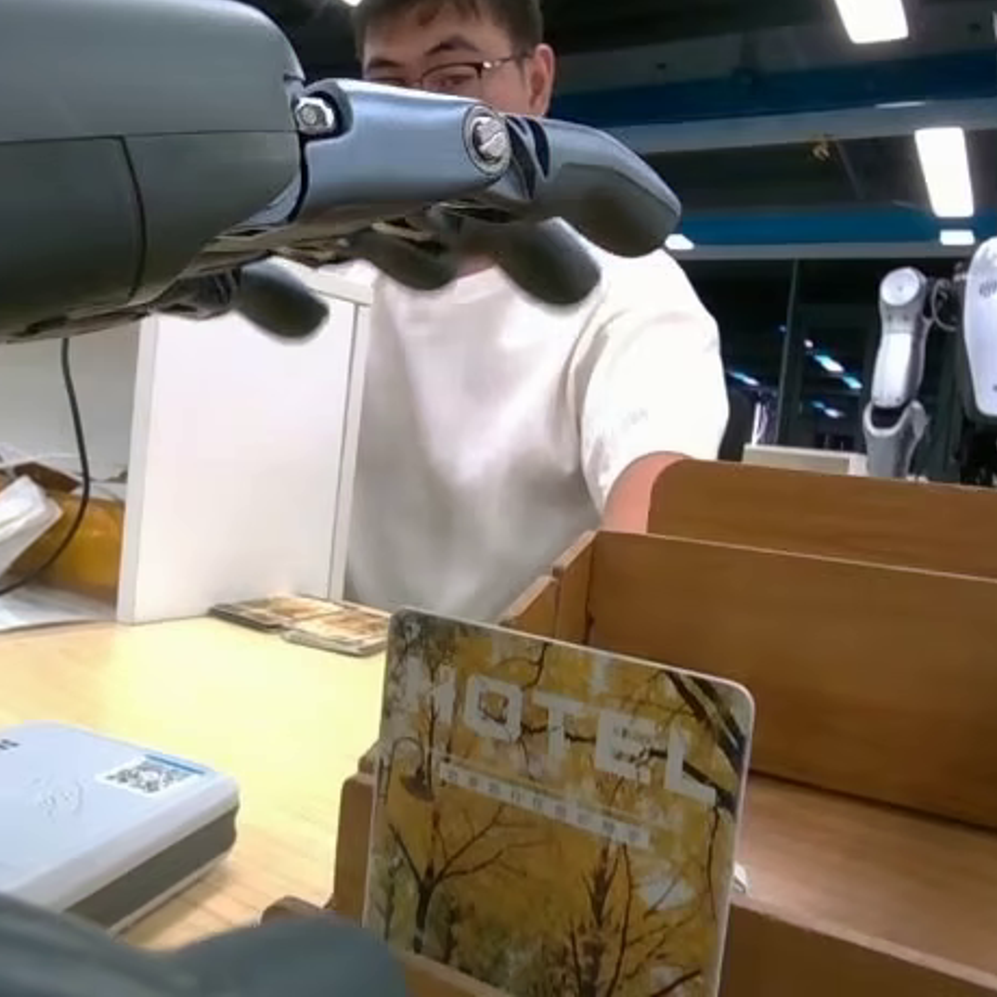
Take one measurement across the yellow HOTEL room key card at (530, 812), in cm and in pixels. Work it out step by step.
Physical span ≈ 5.0 cm
Opposite edges: (373, 792), (736, 840)
Apparent span = √((736 − 373)² + (840 − 792)²) = 366 px
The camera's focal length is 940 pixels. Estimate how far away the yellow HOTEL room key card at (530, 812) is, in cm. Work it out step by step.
Distance = focal length × physical span ÷ apparent span = 940 × 5.0 ÷ 366 = 12.8 cm
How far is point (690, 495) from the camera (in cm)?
23.7
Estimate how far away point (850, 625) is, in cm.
19.3
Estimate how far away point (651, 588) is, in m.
0.213
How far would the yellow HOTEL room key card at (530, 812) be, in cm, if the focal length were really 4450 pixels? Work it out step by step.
Distance = focal length × physical span ÷ apparent span = 4450 × 5.0 ÷ 366 = 60.8 cm
